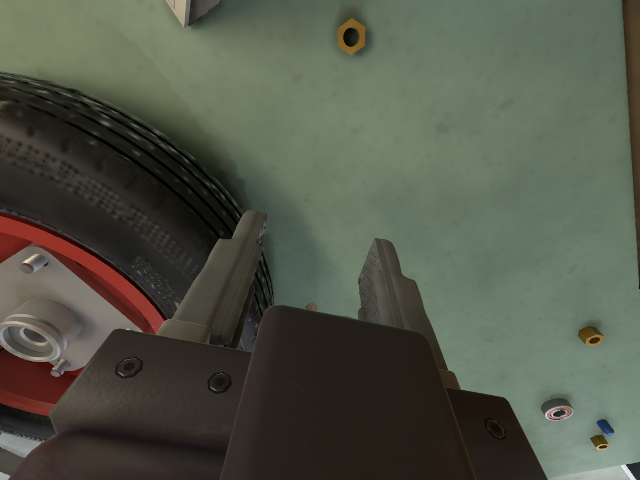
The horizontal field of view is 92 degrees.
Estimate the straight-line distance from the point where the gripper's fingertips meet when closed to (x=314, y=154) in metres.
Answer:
0.12

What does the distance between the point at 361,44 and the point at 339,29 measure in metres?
0.02

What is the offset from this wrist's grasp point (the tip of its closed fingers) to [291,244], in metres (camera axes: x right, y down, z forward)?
(-0.025, 0.000, 0.136)

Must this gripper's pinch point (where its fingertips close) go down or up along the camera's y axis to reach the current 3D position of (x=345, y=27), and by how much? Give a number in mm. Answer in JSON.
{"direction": "up", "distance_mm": 137}

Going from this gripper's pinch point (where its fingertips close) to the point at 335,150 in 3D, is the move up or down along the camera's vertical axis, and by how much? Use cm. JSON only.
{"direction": "up", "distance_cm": 7.5}

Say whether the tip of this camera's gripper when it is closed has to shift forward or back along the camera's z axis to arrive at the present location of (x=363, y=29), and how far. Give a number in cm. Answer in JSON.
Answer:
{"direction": "forward", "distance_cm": 3.7}

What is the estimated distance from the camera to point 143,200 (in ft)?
0.57

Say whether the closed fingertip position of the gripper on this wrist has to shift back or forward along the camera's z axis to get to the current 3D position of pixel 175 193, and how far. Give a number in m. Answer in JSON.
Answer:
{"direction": "forward", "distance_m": 0.032}

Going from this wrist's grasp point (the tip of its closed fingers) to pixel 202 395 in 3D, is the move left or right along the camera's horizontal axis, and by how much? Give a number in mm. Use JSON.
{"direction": "left", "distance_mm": 20}

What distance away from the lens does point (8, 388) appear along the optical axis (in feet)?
0.94

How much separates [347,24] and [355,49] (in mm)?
14

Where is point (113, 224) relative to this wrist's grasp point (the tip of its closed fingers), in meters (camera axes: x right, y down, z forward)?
(-0.116, -0.013, 0.020)

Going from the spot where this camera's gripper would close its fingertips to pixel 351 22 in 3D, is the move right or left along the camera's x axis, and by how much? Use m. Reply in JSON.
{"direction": "right", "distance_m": 0.022}

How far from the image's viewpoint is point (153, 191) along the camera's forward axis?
177 mm

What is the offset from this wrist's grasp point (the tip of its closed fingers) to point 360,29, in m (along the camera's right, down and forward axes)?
(0.028, -0.136, 0.037)

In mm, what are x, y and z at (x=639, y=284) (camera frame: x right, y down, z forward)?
(319, 44, 311)

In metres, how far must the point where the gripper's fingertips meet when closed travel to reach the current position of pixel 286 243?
0.14

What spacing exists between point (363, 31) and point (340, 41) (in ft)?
0.05

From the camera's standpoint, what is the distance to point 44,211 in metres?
0.18

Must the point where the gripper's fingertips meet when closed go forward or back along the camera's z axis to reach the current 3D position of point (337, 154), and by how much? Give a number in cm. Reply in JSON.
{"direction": "forward", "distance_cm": 9.0}
